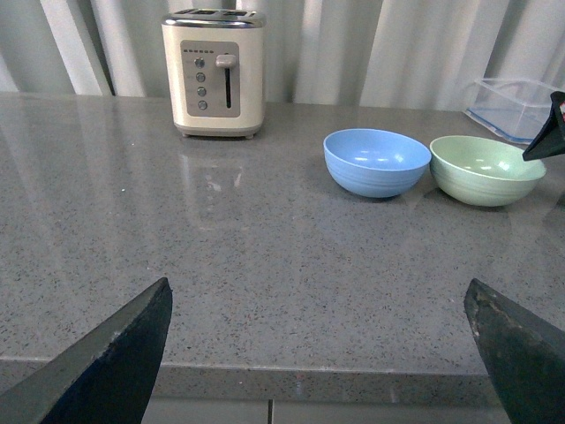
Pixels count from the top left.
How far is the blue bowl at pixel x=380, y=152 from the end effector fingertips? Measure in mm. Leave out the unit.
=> 428
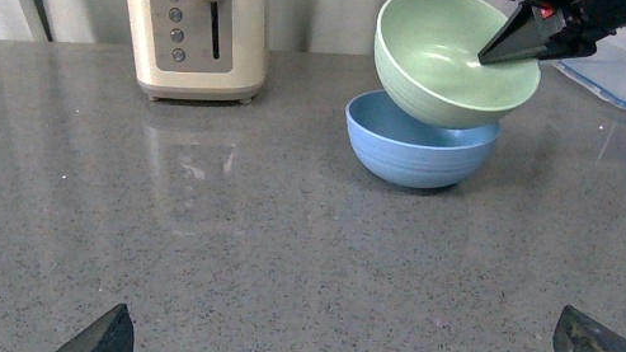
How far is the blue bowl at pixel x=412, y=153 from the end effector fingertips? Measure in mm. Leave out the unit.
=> 312
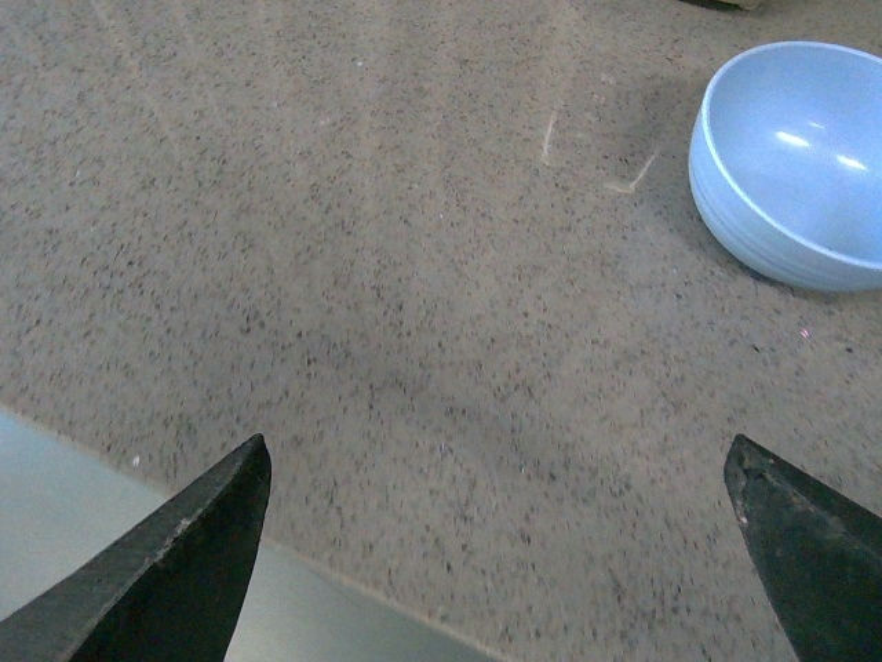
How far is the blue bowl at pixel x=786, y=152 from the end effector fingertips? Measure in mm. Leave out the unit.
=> 299
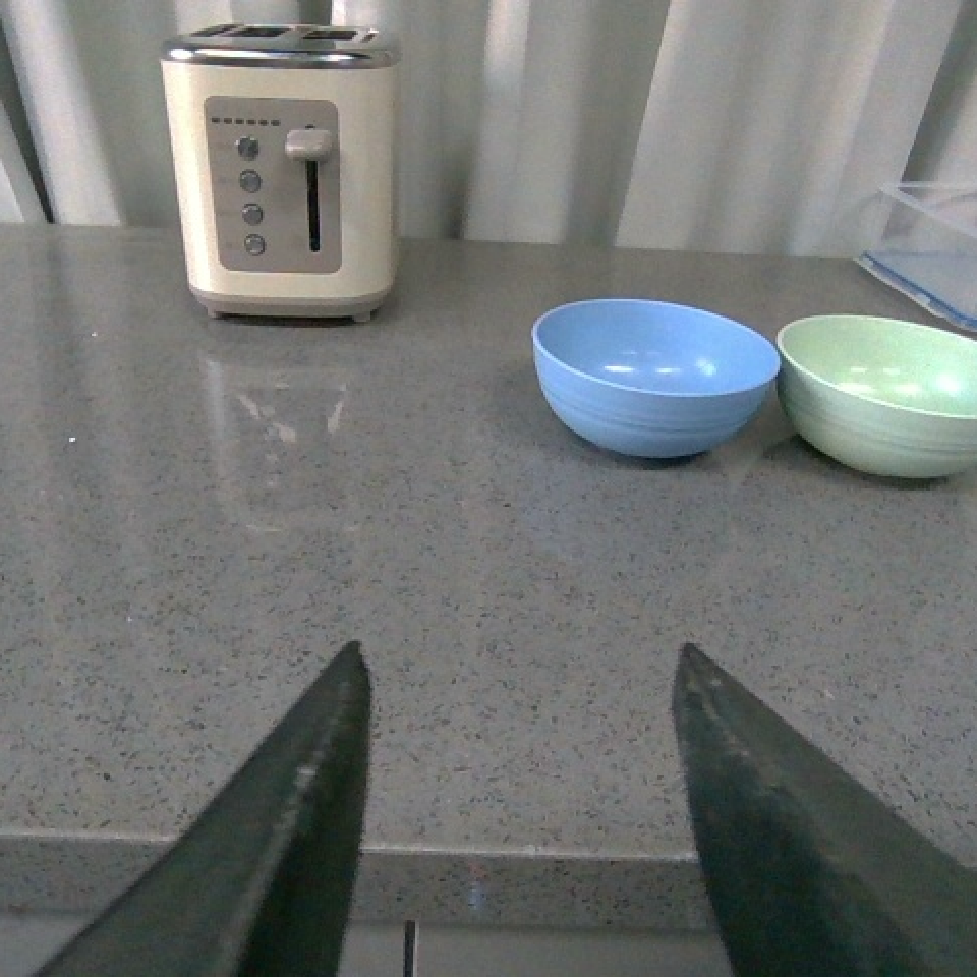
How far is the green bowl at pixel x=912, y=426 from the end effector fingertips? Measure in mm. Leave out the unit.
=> 363
